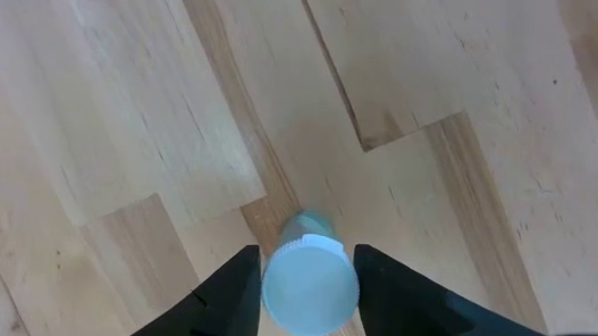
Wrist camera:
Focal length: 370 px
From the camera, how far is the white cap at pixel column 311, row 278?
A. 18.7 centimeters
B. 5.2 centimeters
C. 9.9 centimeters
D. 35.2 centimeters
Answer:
C
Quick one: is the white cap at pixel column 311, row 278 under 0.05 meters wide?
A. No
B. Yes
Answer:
B
